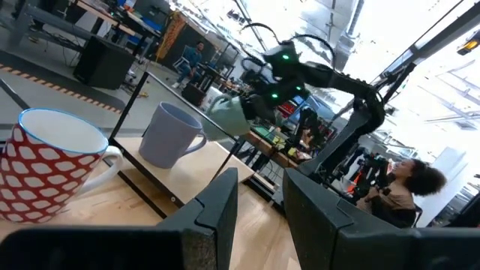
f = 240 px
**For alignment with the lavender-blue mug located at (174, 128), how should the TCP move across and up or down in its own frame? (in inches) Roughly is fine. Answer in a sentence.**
Aligning the claw with the lavender-blue mug located at (174, 128) in the tool frame takes 5 in to the left and 3 in down.

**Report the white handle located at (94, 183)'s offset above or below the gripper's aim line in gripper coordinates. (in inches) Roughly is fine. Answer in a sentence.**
The TCP, moving up or down in gripper coordinates to center on the white handle located at (94, 183), needs to go 4 in down.

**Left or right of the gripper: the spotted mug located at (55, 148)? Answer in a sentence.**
To center on the spotted mug located at (55, 148), the arm must translate left.

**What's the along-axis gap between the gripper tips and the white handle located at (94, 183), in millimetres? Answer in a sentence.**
The approach depth from the fingertips to the white handle located at (94, 183) is about 169 mm.

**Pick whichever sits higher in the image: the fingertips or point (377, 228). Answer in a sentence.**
The fingertips are higher in the image.

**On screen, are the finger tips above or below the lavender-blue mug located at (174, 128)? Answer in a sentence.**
The finger tips appear below the lavender-blue mug located at (174, 128) in the 2D image.

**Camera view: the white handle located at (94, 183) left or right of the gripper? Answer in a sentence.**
Relative to my fingers, the white handle located at (94, 183) is on my left.

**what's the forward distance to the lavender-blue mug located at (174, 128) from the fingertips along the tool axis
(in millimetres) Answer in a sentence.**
The forward distance from the fingertips along the approach axis to the lavender-blue mug located at (174, 128) is 294 mm.

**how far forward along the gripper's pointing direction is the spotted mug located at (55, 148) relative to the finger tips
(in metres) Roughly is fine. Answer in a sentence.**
The gripper's remaining advance to be level with the spotted mug located at (55, 148) is 0.11 m.

